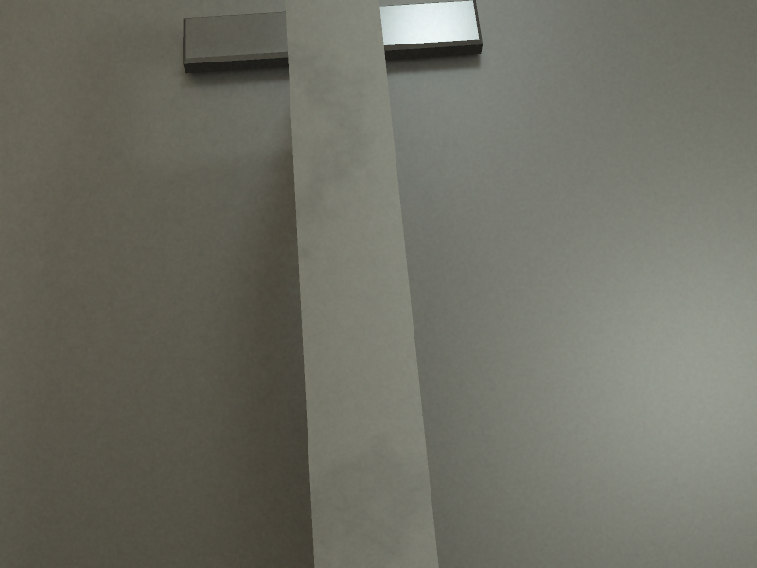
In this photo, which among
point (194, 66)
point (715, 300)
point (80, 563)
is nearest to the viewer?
point (80, 563)

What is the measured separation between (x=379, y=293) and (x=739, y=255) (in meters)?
0.266

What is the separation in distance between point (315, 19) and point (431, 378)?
0.191m

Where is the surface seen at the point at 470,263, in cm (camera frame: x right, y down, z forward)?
(4.5, -1.0, 40.8)

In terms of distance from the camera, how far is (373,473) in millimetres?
196

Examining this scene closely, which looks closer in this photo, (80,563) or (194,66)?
(80,563)

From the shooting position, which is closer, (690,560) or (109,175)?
(690,560)

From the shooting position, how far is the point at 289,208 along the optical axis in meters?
0.419

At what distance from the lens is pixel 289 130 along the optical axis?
1.431 ft

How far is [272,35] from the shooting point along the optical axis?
0.444 m

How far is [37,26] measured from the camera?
0.460m

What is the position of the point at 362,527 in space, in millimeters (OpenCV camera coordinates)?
(-4, 56, 192)

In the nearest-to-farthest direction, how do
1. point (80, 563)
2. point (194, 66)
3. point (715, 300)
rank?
point (80, 563), point (715, 300), point (194, 66)

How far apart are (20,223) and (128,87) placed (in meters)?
0.093

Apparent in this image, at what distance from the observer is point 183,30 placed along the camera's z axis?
44.7 centimetres

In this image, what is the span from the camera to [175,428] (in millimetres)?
377

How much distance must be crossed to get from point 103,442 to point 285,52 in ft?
0.716

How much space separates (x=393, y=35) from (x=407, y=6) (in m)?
0.021

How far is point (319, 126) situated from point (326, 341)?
63mm

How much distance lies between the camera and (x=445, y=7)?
1.483 ft

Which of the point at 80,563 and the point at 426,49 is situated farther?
the point at 426,49

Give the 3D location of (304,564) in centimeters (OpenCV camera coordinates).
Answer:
(-3.2, 12.0, 35.5)

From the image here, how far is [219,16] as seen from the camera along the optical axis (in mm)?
449
